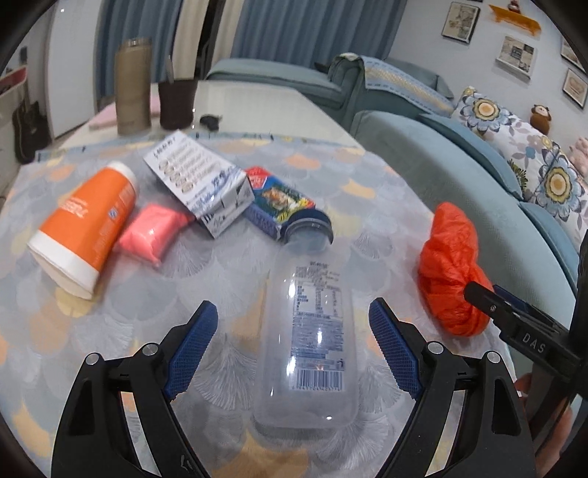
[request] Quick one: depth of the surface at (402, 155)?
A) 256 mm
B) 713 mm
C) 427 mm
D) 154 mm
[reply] B
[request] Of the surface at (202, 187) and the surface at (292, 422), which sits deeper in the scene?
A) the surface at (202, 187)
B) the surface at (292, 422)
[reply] A
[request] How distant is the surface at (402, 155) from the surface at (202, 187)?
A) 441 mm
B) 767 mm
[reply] B
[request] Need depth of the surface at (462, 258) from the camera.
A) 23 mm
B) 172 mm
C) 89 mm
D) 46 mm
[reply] B
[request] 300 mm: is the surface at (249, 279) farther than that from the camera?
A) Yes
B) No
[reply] B
